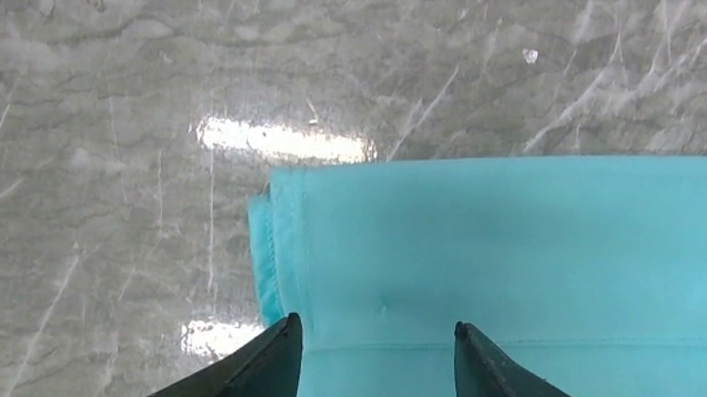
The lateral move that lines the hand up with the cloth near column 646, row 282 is 12.7 cm to the right.
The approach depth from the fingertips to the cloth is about 7.4 cm.
